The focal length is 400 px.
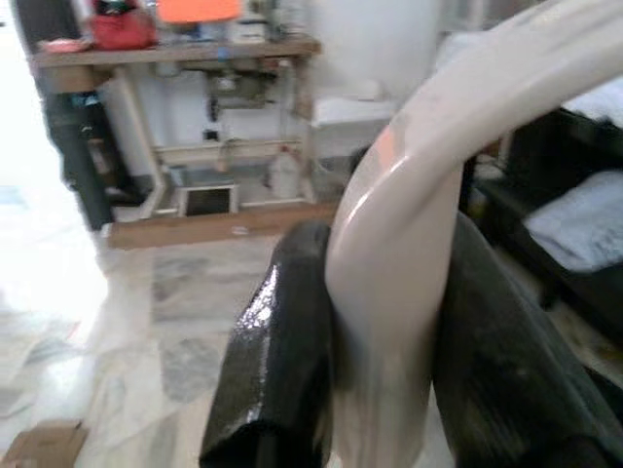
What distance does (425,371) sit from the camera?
72 mm

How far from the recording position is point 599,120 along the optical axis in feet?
2.481

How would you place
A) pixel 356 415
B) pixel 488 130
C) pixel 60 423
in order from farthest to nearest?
pixel 60 423
pixel 356 415
pixel 488 130

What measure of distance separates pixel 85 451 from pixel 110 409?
10.0 centimetres

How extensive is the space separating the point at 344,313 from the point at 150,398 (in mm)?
1057

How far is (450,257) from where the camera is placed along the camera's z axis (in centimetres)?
6.7

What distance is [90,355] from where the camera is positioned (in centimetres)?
108.1

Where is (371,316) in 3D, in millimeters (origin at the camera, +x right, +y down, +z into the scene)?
(10, 14, 63)

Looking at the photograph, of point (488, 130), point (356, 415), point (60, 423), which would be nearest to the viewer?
point (488, 130)

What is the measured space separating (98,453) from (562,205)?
1073mm

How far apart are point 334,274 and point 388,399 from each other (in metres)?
0.029

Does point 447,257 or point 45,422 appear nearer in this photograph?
point 447,257

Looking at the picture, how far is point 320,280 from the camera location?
0.066m

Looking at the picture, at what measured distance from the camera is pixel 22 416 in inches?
36.64

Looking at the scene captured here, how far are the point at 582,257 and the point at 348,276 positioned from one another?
0.760m

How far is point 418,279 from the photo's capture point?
6.0 cm

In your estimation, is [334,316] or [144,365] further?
[144,365]

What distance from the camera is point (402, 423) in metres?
0.078

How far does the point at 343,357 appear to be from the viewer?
0.071 meters

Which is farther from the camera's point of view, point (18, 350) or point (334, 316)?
point (18, 350)

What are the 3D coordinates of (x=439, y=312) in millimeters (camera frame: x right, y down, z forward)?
(21, 14, 65)

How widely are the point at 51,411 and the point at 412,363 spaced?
45.54 inches

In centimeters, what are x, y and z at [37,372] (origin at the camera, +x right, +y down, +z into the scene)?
(-72.1, 38.3, 103.5)
